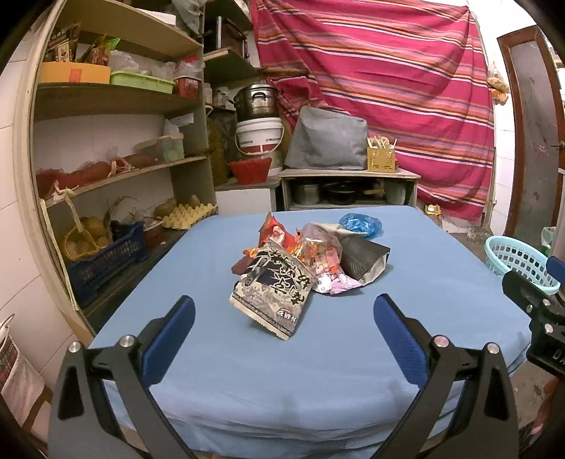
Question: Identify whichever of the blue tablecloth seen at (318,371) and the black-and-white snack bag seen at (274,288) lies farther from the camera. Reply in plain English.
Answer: Between the blue tablecloth seen at (318,371) and the black-and-white snack bag seen at (274,288), the object deeper in the scene is the black-and-white snack bag.

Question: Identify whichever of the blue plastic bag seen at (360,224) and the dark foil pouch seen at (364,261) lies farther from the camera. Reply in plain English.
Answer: Between the blue plastic bag seen at (360,224) and the dark foil pouch seen at (364,261), the object deeper in the scene is the blue plastic bag.

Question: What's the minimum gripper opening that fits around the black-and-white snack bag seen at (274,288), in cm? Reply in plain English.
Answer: For the black-and-white snack bag seen at (274,288), the width is 9.1 cm.

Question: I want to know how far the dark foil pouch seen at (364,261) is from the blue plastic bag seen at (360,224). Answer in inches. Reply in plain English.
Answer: The vector from the dark foil pouch seen at (364,261) to the blue plastic bag seen at (360,224) has a length of 6.8 in.

